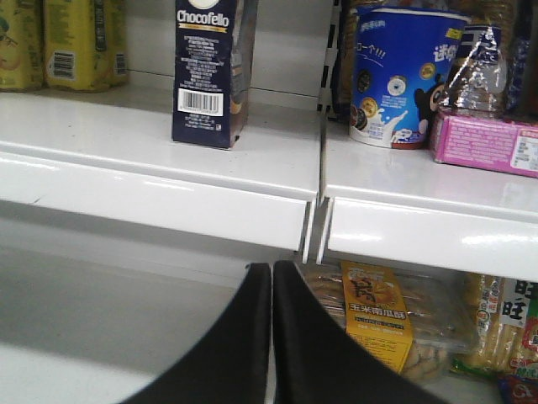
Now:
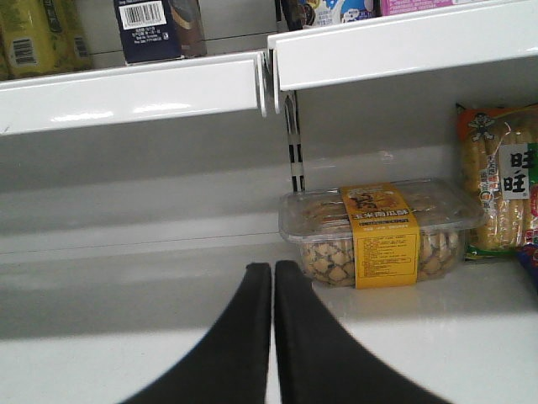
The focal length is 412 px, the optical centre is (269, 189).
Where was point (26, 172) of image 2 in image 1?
hidden
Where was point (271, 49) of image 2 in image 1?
[327, 197]
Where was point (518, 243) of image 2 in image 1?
[501, 368]
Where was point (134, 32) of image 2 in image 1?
[187, 115]
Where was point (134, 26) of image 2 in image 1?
[190, 111]
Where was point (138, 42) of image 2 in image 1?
[189, 125]
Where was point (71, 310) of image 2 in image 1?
[45, 319]
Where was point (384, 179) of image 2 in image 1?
[386, 263]
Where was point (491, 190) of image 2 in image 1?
[489, 311]
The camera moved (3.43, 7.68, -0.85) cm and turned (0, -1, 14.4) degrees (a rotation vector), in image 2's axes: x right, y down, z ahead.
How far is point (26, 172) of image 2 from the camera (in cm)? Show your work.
In image 1: hidden, so can't triangulate
Depth by eye ≈ 66.4 cm
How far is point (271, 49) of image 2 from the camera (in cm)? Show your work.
In image 1: (327, 197)
Lens distortion: small
Corrected for the turn = (327, 197) rotated by (0, 1, -14.4) degrees = (334, 181)
Shift in y = 181 − 49 = 132 px
Pixels from centre = 181 − 189 = -8 px
Depth = (focal length × move down − pixels from centre × move ahead) / shift = (412 × 7.68 − (-8) × (-0.85)) / 132 = (3164.16 − 6.8) / 132 = 3157.36 / 132 = 23.9 cm
